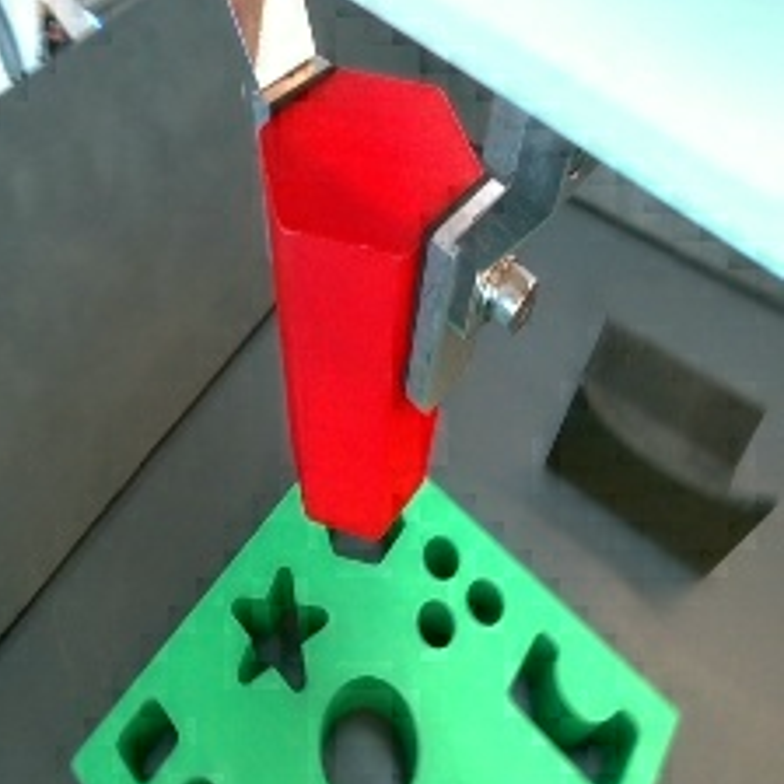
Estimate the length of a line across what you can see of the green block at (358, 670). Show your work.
Real span ~ 26.7 cm
Edge pixels: (145, 670), (631, 670)
Apparent span = 631 - 145 = 486 px
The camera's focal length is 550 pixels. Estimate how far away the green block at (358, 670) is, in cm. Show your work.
Distance from the camera = focal length * real span / apparent span = 550 * 26.7 / 486 = 30.2 cm
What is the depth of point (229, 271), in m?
0.45
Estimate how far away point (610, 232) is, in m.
0.54
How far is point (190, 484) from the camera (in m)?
0.41
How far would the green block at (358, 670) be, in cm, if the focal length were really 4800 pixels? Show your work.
Distance from the camera = focal length * real span / apparent span = 4800 * 26.7 / 486 = 263.7 cm
